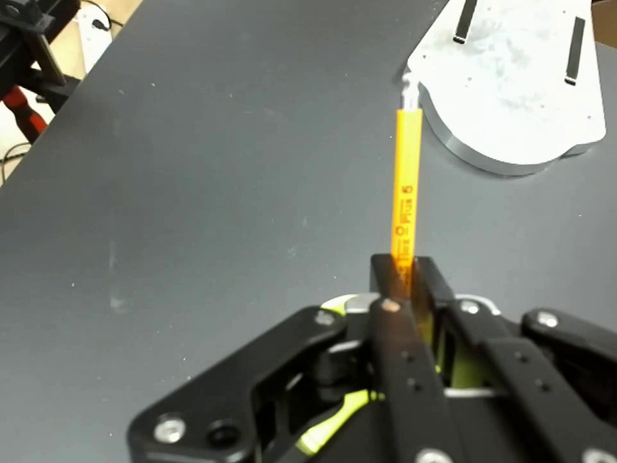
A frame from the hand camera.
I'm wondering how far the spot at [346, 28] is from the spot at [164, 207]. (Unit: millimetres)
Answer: Somewhere around 253 mm.
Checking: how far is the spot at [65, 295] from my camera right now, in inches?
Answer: The depth is 13.0 in.
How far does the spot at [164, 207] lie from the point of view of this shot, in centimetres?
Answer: The spot at [164, 207] sits about 36.5 cm away.
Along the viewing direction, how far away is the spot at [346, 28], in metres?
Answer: Close to 0.464 m.
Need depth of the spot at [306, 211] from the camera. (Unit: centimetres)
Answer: The spot at [306, 211] sits about 37.7 cm away.
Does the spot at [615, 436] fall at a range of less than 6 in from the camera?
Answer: yes
